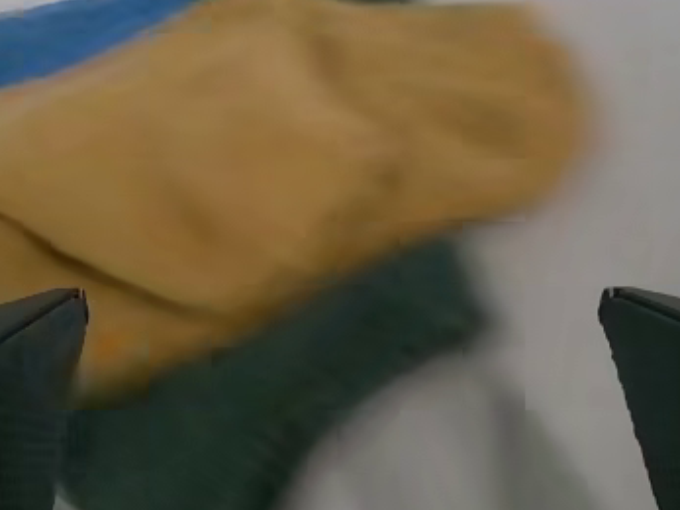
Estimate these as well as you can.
For this image, is the mustard sock located at (218, 165) less than 20 cm away from the camera?
(a) Yes
(b) No

a

For this image, is the point at (394, 16) less than 9 cm away from the camera?
(a) No
(b) Yes

a

For this image, is the point at (492, 246) less than 9.4 cm away from the camera?
(a) Yes
(b) No

b

For this image, is the point at (269, 136) less than 39 cm away from the camera?
(a) Yes
(b) No

a

